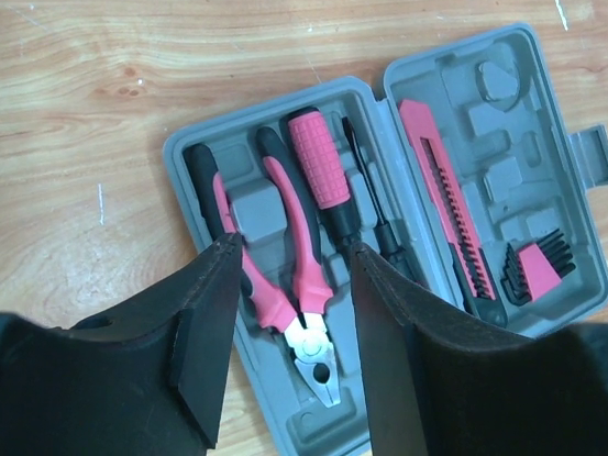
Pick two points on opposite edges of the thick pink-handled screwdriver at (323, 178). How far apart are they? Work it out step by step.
True span ≈ 2.0 cm
Opposite edges: (310, 184), (343, 171)
Span in the image = √((343 − 310)² + (184 − 171)²) = 35 px
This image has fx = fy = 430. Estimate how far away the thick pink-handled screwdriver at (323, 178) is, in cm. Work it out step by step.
Depth = focal length × true span / span in the image = 430 × 2.0 / 35 = 24.6 cm
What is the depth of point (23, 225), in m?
0.216
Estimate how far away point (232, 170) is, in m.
0.240
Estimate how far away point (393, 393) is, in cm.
8.2
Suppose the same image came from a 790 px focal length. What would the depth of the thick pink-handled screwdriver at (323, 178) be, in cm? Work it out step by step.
Depth = focal length × true span / span in the image = 790 × 2.0 / 35 = 45.1 cm
